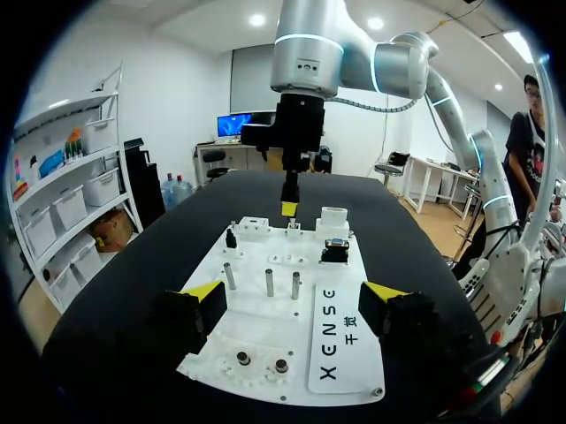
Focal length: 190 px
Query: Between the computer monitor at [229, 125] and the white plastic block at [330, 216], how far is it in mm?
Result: 3019 millimetres or so.
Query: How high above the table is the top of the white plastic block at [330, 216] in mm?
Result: It reaches 61 millimetres.
